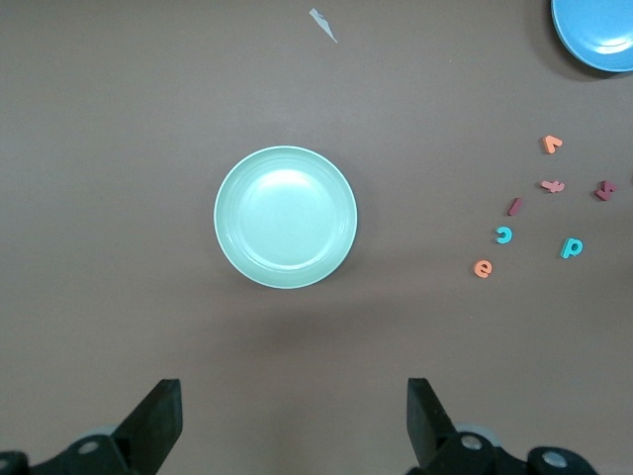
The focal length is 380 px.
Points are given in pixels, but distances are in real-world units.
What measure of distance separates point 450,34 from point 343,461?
66.3cm

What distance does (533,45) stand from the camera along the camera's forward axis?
0.529 metres

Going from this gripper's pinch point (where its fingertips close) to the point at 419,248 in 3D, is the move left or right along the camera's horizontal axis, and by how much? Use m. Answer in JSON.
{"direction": "right", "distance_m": 0.158}

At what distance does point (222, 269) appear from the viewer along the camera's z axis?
563 millimetres

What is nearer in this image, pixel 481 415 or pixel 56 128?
pixel 56 128

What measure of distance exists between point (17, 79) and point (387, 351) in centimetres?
65.0

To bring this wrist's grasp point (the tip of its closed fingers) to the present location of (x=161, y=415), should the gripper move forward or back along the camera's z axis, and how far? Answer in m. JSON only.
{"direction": "back", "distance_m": 0.033}

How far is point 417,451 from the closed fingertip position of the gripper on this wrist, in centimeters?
5.6

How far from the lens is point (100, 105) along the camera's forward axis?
0.526m

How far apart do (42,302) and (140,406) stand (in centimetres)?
56.3

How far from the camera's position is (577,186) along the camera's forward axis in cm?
55.9

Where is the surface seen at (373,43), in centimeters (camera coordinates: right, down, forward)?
(7.4, -27.3, 52.4)

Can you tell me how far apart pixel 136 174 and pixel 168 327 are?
0.748 ft

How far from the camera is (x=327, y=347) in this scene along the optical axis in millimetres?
585

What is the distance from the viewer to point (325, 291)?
0.572 metres

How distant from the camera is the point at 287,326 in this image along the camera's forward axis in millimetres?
578

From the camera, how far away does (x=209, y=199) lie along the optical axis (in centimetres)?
54.8

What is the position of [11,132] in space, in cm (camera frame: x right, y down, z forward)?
(-42.8, -15.2, 52.7)

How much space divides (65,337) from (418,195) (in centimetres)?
56.7

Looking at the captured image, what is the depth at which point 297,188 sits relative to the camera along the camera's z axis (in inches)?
21.35

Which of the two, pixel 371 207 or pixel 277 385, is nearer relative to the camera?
pixel 371 207

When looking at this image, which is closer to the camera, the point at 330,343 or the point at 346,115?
the point at 346,115

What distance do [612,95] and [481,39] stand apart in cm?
20.7

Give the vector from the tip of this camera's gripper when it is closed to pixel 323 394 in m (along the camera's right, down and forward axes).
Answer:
(0.017, 0.176, 0.432)

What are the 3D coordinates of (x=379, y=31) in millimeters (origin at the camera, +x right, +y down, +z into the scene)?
(82, -289, 522)
